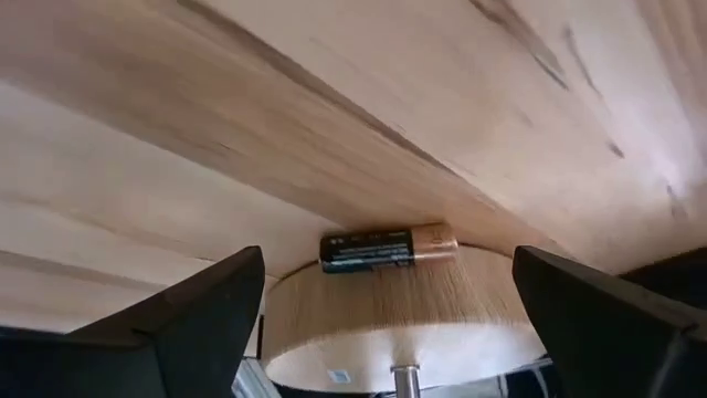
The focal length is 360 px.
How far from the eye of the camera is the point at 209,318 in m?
0.074

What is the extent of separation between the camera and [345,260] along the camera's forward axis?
0.135 meters

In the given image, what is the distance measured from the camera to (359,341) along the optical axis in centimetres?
14.5

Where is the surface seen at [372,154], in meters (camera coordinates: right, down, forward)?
(0.003, -0.013, 0.105)

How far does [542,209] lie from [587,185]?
0.056 ft

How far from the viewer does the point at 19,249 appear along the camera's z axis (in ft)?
0.438

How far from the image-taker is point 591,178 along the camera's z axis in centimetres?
12.1

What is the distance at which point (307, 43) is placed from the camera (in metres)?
0.077

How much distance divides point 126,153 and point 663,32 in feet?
0.449

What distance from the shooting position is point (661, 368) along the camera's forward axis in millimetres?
61

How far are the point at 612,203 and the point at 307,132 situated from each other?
0.117 metres

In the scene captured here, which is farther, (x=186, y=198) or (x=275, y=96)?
(x=186, y=198)

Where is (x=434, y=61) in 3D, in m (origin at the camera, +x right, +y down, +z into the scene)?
(0.017, -0.032, 0.082)

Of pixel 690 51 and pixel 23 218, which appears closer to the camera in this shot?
pixel 690 51

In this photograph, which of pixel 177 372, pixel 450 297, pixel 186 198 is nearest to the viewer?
pixel 177 372

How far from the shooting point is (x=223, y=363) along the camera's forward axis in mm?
81

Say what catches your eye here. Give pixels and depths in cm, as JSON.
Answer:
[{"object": "black-and-copper battery", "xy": [386, 249], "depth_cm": 13.4}, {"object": "round wooden disc", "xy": [403, 315], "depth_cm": 13.5}]

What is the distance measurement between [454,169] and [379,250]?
42 millimetres
